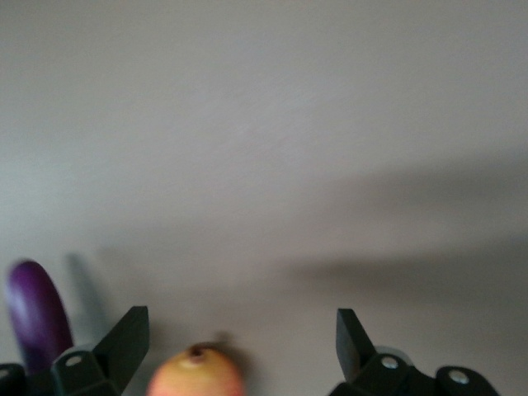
| the red-yellow fruit sideways distance from gripper | Left: 39 millimetres. |
| the red-yellow fruit along-axis offset from the jaw tips | 74 millimetres. |
